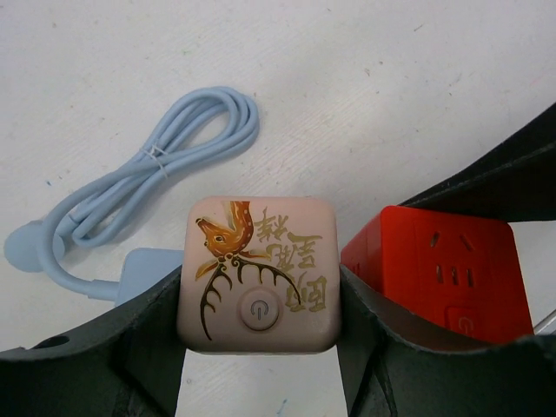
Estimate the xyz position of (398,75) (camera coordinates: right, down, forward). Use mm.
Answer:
(100, -119, 293)

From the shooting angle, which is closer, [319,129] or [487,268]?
[487,268]

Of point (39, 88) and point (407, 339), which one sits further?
point (39, 88)

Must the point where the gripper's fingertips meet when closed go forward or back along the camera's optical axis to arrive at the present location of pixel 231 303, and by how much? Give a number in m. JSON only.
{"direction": "back", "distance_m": 0.038}

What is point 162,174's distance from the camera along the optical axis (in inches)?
10.74

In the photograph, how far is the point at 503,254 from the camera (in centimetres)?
13.1

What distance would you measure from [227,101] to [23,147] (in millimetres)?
171

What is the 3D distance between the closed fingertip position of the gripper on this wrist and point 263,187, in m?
0.142

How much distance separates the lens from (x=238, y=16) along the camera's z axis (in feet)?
0.943

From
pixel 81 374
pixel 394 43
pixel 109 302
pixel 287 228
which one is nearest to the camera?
pixel 81 374

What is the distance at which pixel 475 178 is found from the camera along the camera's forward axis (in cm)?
12.2

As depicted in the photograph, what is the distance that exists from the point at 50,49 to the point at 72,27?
0.085 ft

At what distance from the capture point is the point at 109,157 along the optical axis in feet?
0.910

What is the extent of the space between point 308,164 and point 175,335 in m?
0.202

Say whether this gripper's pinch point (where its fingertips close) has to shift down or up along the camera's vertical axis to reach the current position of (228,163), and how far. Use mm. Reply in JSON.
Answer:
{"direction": "up", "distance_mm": 64}

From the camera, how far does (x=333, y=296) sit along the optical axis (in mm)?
113

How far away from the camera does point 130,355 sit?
0.077m

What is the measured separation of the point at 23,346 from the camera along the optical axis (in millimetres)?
269

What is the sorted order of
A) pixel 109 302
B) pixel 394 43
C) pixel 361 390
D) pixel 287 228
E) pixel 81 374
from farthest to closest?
pixel 394 43, pixel 109 302, pixel 287 228, pixel 361 390, pixel 81 374

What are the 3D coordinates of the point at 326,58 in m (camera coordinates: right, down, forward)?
(0.037, -0.131, 0.290)

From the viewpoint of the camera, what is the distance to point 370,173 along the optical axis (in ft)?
0.947

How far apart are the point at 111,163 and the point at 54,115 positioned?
62 millimetres

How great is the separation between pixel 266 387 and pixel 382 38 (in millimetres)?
313

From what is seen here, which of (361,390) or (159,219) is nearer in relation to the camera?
(361,390)

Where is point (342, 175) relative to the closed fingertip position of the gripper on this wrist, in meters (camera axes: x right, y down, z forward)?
(0.058, -0.054, 0.139)

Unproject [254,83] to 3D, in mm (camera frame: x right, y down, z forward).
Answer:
(-24, -108, 286)

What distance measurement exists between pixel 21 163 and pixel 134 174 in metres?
0.098
